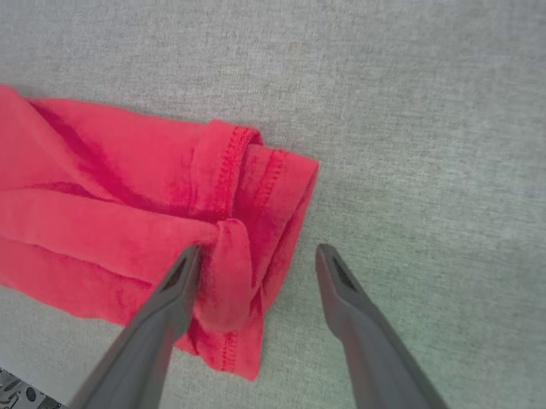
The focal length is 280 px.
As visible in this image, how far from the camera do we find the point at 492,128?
0.377ft

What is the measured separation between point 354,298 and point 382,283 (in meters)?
0.047

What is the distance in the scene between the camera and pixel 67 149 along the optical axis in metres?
0.132

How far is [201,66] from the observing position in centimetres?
13.9

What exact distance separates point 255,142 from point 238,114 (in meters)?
0.027

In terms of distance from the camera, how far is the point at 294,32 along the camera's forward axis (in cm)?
13.2

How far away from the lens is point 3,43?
0.569 feet

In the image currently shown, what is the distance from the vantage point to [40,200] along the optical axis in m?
0.130

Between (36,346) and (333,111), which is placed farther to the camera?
(36,346)

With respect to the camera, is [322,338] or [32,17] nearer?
[322,338]

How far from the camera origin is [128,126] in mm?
128

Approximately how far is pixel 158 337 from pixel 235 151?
68 millimetres

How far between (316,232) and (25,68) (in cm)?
21.0

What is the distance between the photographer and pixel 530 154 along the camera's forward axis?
0.112 meters

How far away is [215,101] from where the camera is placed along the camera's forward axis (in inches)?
5.40

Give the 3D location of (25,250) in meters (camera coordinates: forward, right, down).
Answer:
(0.142, -0.136, 0.026)

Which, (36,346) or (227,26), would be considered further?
(36,346)

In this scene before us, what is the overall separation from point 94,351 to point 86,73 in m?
0.168

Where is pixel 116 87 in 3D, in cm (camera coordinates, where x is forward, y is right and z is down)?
(15.0, -8.7, -6.6)

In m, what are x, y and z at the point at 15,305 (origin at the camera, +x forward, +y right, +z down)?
(0.179, -0.180, 0.071)

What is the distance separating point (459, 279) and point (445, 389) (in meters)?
0.047
